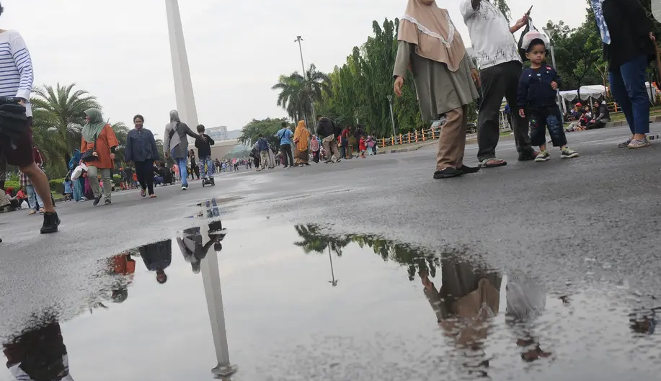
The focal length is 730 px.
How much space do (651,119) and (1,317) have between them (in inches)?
712

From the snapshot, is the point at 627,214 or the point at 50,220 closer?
the point at 627,214

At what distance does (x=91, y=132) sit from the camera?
13.0 meters

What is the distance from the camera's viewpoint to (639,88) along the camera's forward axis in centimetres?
737

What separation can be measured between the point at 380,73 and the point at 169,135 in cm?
4396

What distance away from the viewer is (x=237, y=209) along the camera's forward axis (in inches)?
287

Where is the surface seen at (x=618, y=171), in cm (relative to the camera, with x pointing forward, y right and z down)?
(568, 219, -15)

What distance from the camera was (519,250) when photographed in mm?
2956

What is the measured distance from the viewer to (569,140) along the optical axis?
13447mm

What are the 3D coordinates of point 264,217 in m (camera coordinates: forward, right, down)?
(5.84, -0.53, 0.22)

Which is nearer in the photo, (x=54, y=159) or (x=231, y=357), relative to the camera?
(x=231, y=357)

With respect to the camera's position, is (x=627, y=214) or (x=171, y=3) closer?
(x=627, y=214)

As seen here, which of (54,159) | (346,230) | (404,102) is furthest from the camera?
(404,102)

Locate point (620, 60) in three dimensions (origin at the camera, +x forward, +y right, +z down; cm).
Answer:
(743, 289, -130)

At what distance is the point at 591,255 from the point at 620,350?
114 cm

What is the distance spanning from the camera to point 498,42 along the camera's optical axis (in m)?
7.69

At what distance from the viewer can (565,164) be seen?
275 inches

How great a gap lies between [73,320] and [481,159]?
602 centimetres

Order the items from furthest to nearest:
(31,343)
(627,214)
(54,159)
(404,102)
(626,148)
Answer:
(404,102)
(54,159)
(626,148)
(627,214)
(31,343)

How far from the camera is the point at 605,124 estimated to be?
69.4 ft

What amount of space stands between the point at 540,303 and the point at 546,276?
0.36m

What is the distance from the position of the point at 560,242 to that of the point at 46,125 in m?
42.6

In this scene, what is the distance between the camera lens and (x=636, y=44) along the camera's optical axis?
291 inches
